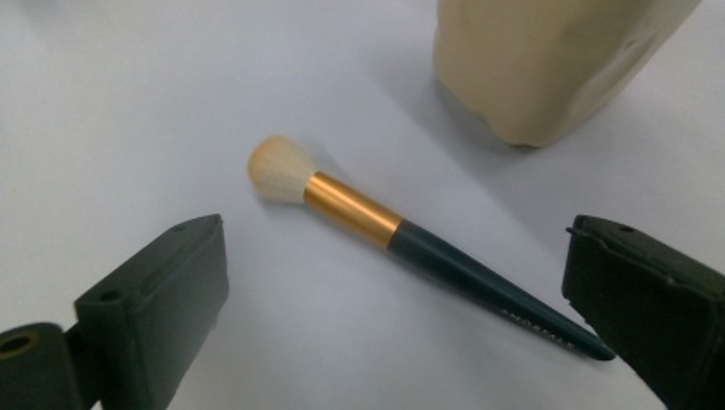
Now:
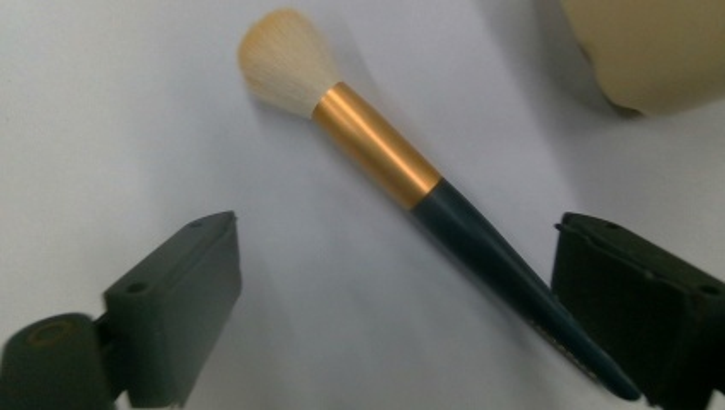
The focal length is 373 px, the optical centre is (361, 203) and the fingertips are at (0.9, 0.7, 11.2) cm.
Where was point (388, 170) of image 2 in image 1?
[364, 222]
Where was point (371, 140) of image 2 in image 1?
[348, 204]
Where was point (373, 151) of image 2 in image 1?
[350, 212]
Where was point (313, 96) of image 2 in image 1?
[301, 184]
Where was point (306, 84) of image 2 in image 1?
[295, 177]
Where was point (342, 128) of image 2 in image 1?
[325, 201]
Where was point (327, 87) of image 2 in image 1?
[309, 176]
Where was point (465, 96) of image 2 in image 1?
[410, 165]
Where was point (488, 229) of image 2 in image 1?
[455, 252]
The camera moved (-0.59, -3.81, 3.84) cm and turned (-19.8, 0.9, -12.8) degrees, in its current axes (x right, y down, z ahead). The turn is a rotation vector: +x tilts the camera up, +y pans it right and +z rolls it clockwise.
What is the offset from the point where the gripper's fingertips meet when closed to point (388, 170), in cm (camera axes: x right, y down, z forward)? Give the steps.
Match in image 1: (364, 222)
Lens distortion: small
Corrected for the turn = (364, 222) rotated by (19.8, -0.9, 12.8) degrees = (369, 90)
Shift in y = 90 − 170 = -80 px
Pixels from centre = 90 − 203 = -113 px
Depth = (focal length × move down − pixels from centre × move ahead) / shift = (373 × (-3.81) − (-113) × 3.84) / (-80) = (-1421.13 − (-433.92)) / (-80) = -987.21 / (-80) = 12.3 cm
Right of the camera = (x − centre x) × depth / focal length = (388 − 361) × 12.3 / 373 = 0.9 cm
Down from the camera = (y − centre y) × depth / focal length = (170 − 203) × 12.3 / 373 = -1.1 cm
Offset = (right, down, depth) − fingertips = (0.9, -1.1, 12.3) − (0.9, 0.7, 11.2) = (0.0, -1.8, 1.1) cm
Would closing now pinch that exact spot? no
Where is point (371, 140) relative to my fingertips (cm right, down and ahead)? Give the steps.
Match in image 1: (348, 204)
Lens distortion: small
Corrected for the turn = (348, 204) rotated by (19.8, -0.9, 12.8) degrees = (356, 67)
Shift in y = 67 − 140 = -73 px
Pixels from centre = 67 − 203 = -136 px
Depth = (focal length × move down − pixels from centre × move ahead) / shift = (373 × (-3.81) − (-136) × 3.84) / (-73) = (-1421.13 − (-522.24)) / (-73) = -898.89 / (-73) = 12.3 cm
Right of the camera = (x − centre x) × depth / focal length = (371 − 361) × 12.3 / 373 = 0.3 cm
Down from the camera = (y − centre y) × depth / focal length = (140 − 203) × 12.3 / 373 = -2.1 cm
Offset = (right, down, depth) − fingertips = (0.3, -2.1, 12.3) − (0.9, 0.7, 11.2) = (-0.6, -2.8, 1.1) cm
Would closing now pinch that exact spot? no
